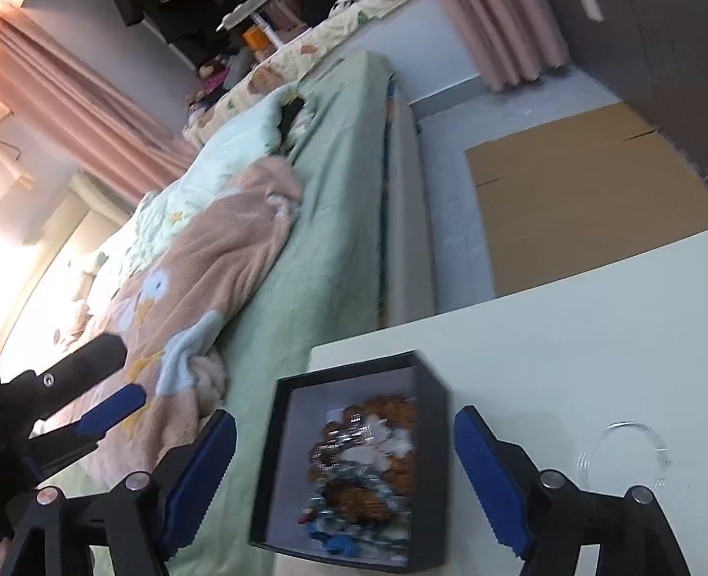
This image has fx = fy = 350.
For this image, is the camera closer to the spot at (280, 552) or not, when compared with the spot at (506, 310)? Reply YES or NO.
YES
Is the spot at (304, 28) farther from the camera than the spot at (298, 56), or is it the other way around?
spot at (304, 28)
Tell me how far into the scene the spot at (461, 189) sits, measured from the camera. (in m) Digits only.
1.075
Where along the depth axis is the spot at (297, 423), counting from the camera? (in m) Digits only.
0.232
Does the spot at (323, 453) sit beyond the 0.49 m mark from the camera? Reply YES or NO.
NO
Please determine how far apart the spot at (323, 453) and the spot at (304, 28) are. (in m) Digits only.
2.337
